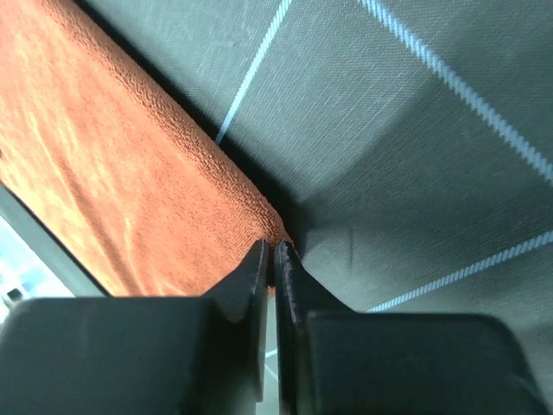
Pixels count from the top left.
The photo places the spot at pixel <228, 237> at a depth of 173 mm.
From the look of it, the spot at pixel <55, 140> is 241 mm from the camera.
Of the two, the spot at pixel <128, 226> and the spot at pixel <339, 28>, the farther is the spot at pixel <128, 226>.
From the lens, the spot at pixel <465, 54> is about 86 mm away.
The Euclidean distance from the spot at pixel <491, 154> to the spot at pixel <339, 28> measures 57 mm.
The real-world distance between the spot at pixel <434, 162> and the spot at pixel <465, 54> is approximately 31 mm.
